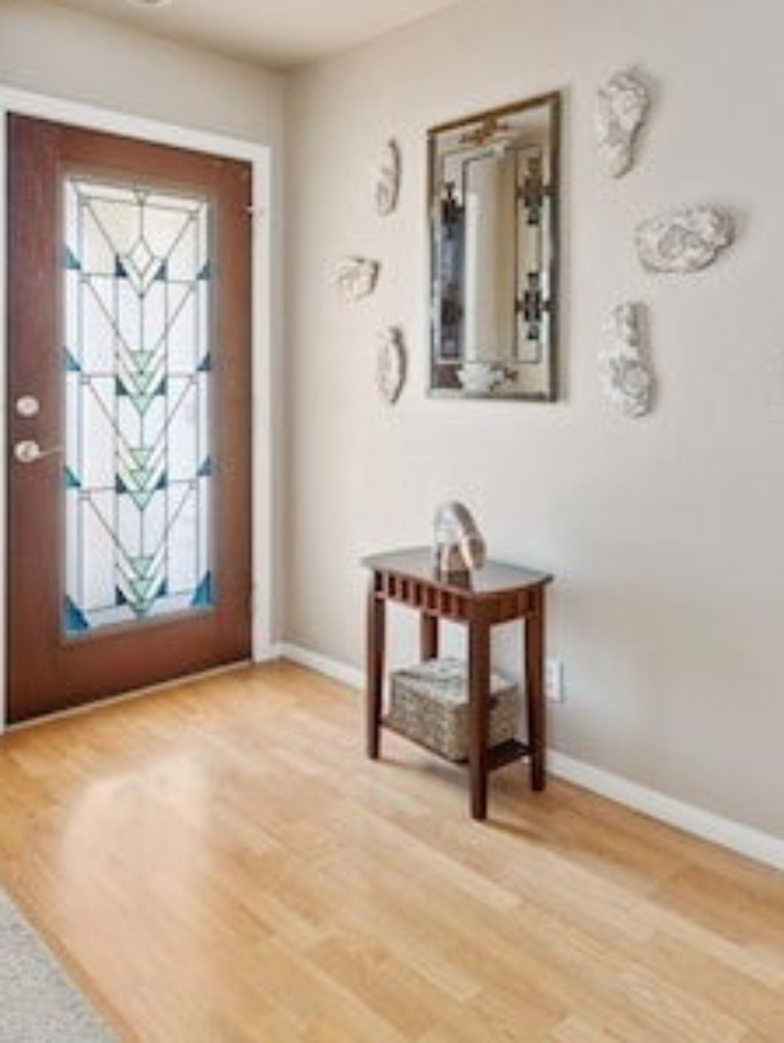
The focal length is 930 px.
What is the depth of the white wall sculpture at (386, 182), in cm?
336.4
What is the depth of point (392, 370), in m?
3.37
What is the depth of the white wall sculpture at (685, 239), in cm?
245.1
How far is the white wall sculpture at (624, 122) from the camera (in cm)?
260.5
